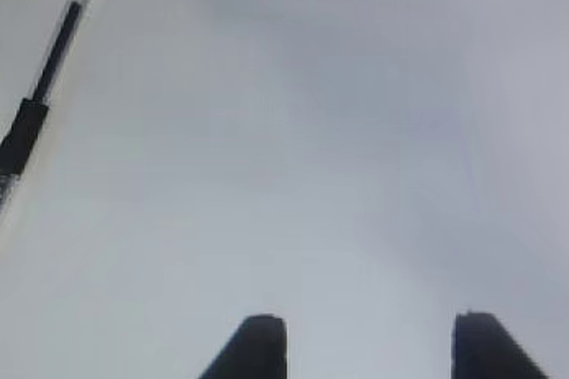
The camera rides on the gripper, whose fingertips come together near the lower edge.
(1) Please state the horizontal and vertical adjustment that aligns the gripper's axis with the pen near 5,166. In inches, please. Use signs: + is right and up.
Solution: -5.6, -1.7
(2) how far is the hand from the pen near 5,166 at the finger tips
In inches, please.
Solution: 9.7
